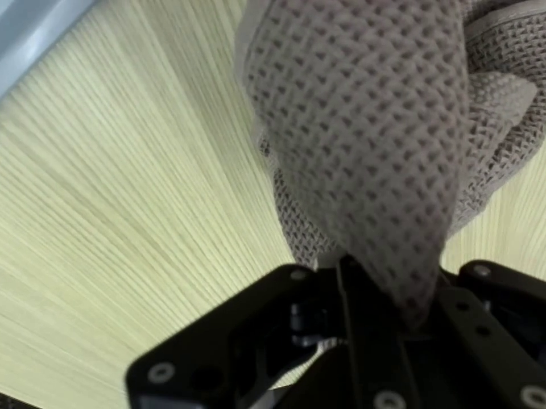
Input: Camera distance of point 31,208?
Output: approx. 0.280 meters
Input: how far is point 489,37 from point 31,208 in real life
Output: approx. 0.286 meters
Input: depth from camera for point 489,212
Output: approx. 0.341 meters
